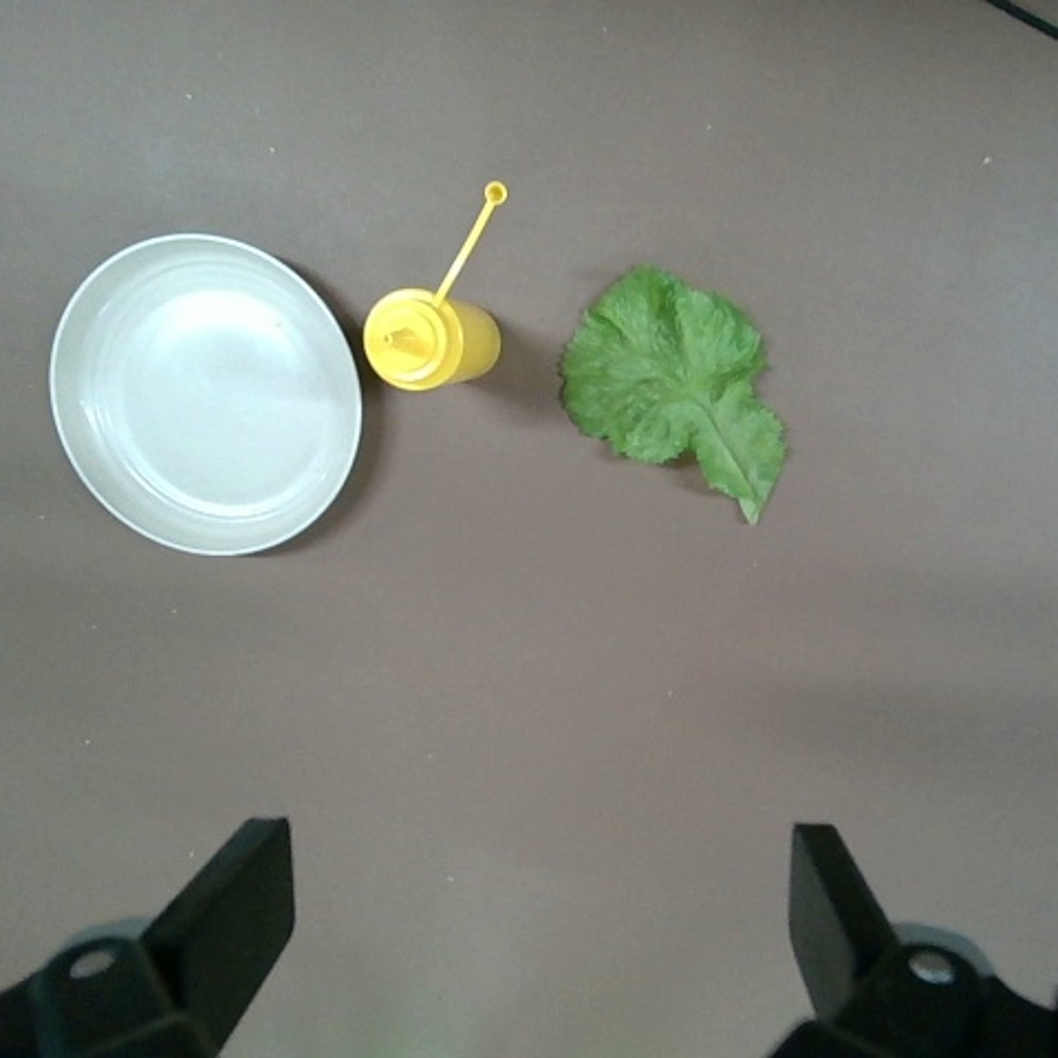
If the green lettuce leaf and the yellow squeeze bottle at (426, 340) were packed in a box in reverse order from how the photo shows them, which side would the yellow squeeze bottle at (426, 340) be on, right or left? Right.
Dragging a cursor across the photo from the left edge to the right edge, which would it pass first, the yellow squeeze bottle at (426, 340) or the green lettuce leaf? The yellow squeeze bottle.
